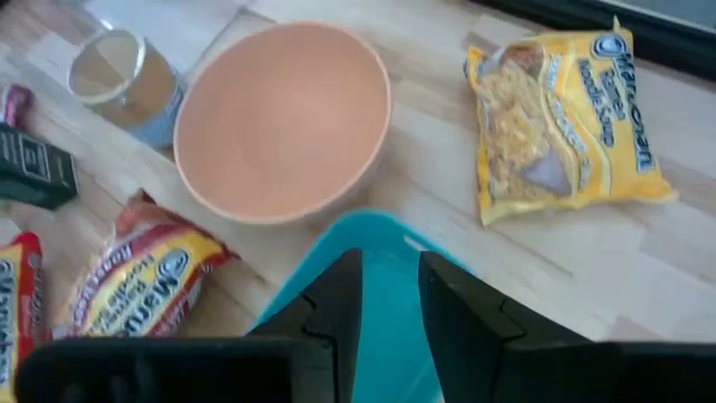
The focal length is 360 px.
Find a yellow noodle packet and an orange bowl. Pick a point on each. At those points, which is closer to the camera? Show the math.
Yellow noodle packet: pixel (567, 158), depth ≈ 22.4 cm
Orange bowl: pixel (284, 118), depth ≈ 30.1 cm
Depths: 22.4 < 30.1
Answer: yellow noodle packet
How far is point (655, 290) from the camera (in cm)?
22.6
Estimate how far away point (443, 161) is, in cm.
28.2
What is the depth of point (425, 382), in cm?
22.3
